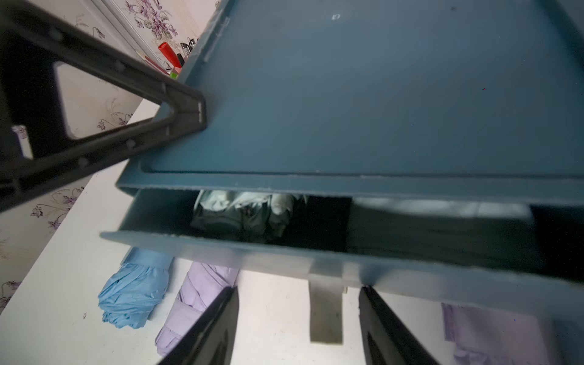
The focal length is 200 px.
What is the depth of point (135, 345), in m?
0.278
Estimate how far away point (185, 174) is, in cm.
8.6
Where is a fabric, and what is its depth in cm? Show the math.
Position in the image: (130, 294)
Edge pixels: (115, 273), (158, 303)
Apparent size = √((158 − 115)² + (303 − 273)²) = 52 px
Physical size ≈ 6.6 cm
Distance from the camera = focal length × physical size ÷ apparent size = 200 × 6.6 ÷ 52 = 25.4 cm
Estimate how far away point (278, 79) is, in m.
0.104
